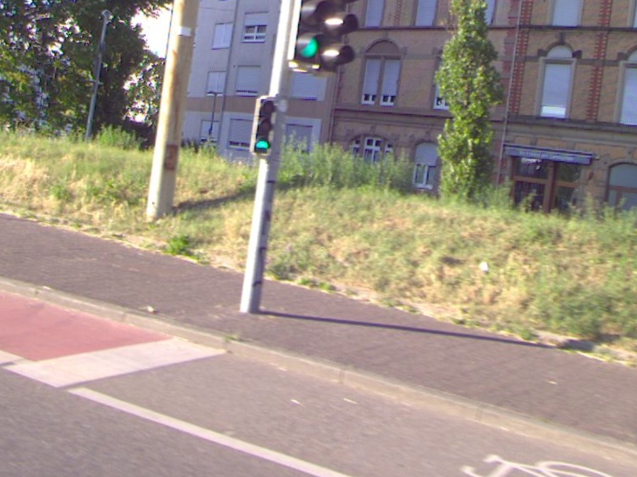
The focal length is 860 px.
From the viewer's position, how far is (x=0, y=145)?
16.0 m

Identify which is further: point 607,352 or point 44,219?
point 44,219

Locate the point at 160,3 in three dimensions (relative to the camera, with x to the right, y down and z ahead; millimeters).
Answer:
(-5403, -7773, 28878)

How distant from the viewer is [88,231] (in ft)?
37.3

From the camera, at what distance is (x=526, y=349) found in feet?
24.6

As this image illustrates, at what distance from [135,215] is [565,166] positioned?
1236 inches

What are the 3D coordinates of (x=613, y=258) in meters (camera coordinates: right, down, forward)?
(2.83, 0.18, 8.34)

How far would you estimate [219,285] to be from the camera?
864 cm

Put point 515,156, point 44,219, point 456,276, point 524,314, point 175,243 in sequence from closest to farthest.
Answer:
point 524,314, point 456,276, point 175,243, point 44,219, point 515,156

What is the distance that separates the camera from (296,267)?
9.82 m

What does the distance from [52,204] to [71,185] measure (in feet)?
2.59

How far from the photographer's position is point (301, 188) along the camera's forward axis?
39.5 feet

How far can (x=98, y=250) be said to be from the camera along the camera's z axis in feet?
32.8

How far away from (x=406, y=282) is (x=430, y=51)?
95.3 feet

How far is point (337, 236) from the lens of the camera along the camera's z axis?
10.7 m

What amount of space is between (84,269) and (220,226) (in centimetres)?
260

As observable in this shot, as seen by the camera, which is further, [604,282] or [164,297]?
[604,282]

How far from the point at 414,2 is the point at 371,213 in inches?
1116

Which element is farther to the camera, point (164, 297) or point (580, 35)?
point (580, 35)

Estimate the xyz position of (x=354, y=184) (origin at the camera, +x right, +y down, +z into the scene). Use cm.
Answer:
(55, -82, 1323)

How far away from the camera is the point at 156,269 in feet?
30.6

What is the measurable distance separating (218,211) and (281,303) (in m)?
4.01

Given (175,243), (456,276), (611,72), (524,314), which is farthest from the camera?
(611,72)
